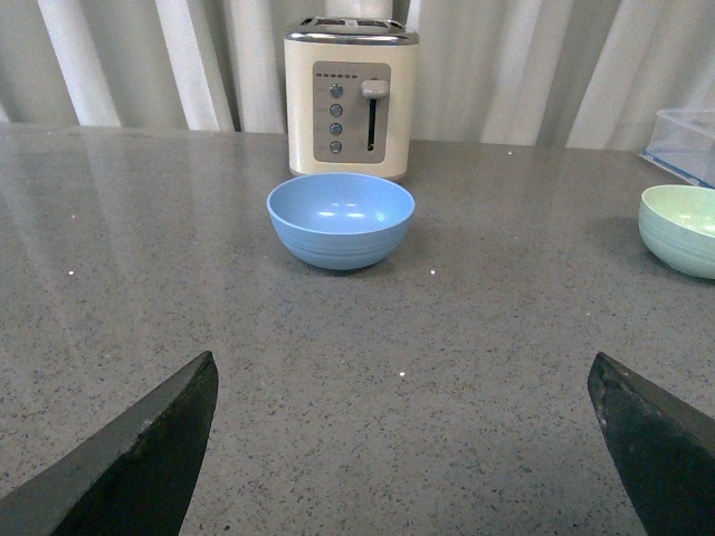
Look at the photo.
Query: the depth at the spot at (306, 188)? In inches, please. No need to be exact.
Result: Close to 18 inches.
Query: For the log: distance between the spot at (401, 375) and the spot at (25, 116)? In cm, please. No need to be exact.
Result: They're about 83 centimetres apart.
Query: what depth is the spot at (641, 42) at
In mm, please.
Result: Depth: 676 millimetres.
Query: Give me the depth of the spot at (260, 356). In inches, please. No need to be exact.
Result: It's about 12 inches away.
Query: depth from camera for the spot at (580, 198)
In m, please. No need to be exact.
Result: I'd say 0.58 metres.
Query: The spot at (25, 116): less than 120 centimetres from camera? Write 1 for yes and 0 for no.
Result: 1
